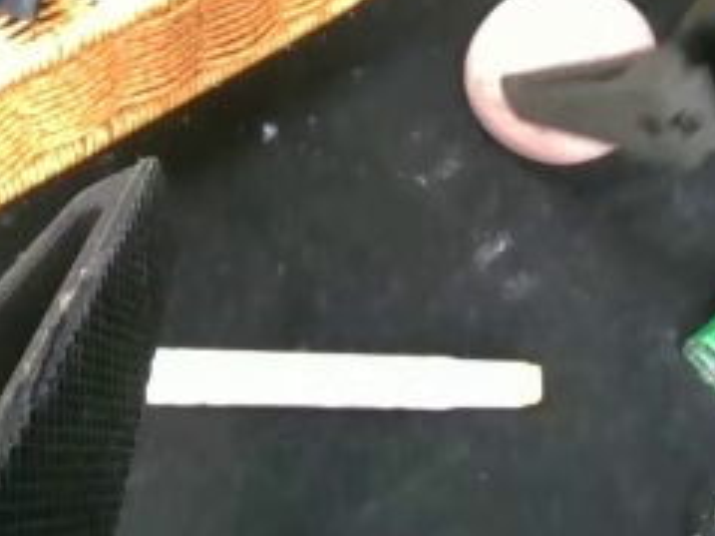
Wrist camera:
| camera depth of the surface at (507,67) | 13.0 inches |
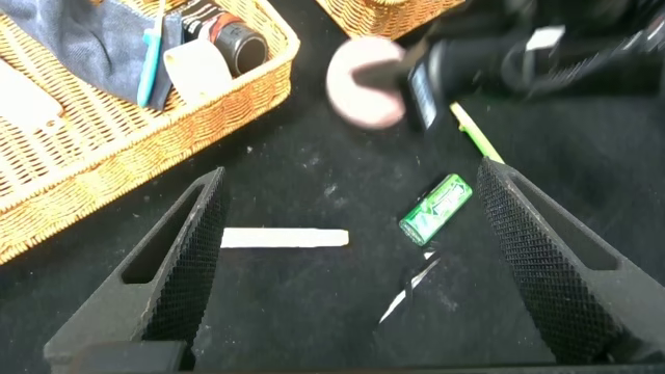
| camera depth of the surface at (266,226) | 12.1 inches |
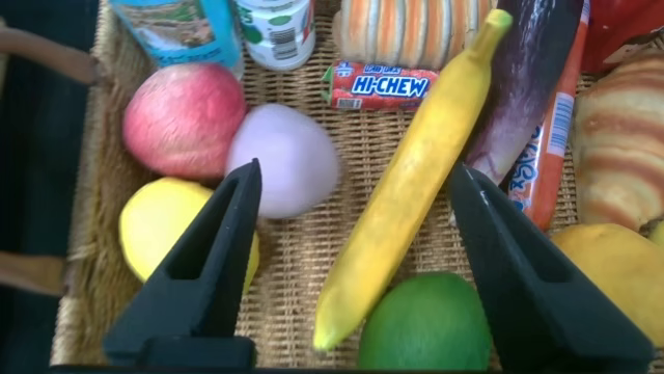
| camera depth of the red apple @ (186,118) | 6.7 inches |
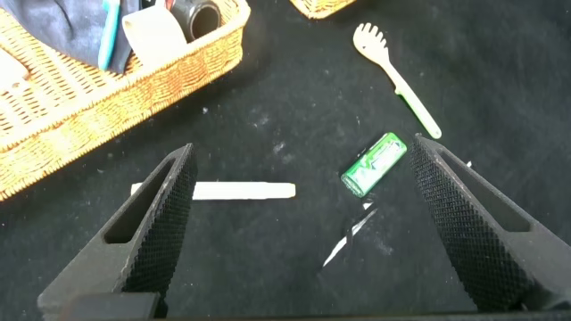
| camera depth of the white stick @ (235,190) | 11.0 inches |
